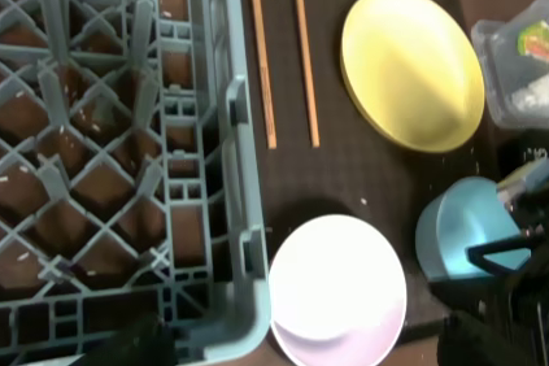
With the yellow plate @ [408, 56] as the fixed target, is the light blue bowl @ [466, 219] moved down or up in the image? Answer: Up
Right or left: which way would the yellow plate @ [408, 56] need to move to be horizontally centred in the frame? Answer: Left
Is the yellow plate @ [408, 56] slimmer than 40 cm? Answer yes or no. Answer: Yes
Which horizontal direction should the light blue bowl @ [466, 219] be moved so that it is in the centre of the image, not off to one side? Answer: Left
